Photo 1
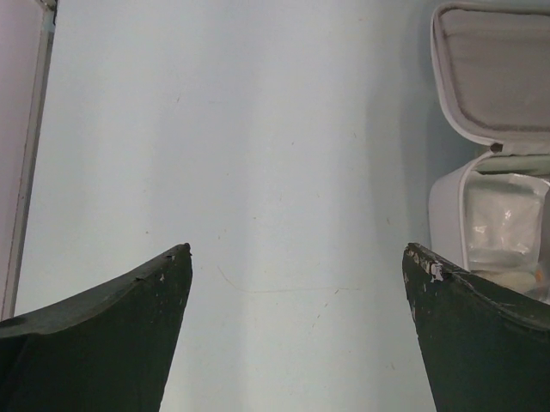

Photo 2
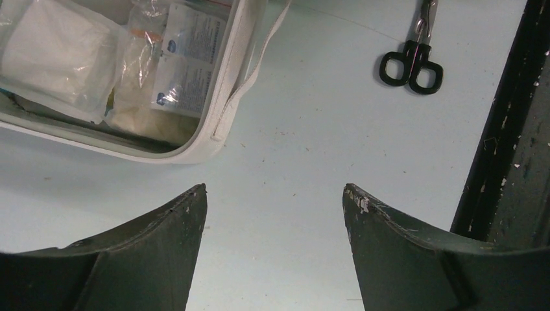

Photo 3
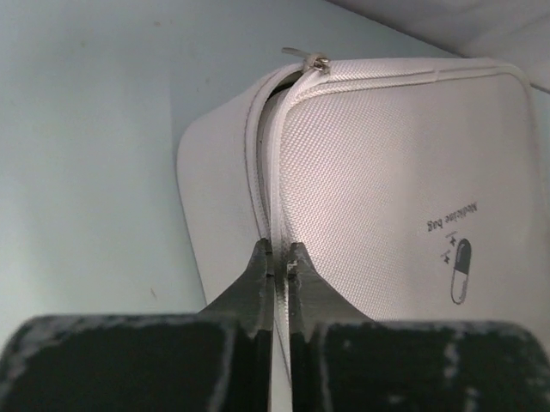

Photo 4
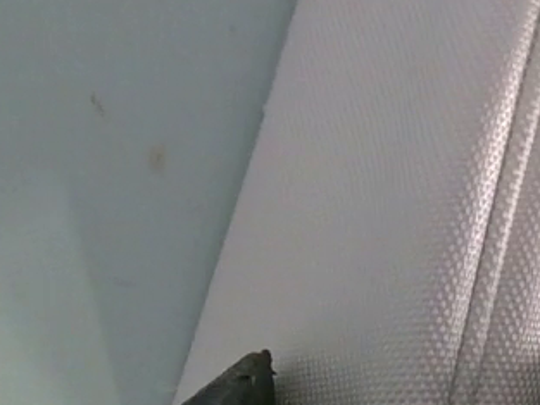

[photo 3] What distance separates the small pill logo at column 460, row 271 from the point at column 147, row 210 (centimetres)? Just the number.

18.2

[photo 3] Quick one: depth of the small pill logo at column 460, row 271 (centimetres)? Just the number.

21.1

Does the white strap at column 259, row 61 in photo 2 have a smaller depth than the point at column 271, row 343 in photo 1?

Yes.

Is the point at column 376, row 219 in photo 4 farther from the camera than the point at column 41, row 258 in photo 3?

No.

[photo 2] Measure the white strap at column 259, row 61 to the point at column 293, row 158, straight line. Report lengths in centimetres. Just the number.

9.5

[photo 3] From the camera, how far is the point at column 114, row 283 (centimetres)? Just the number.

19.5

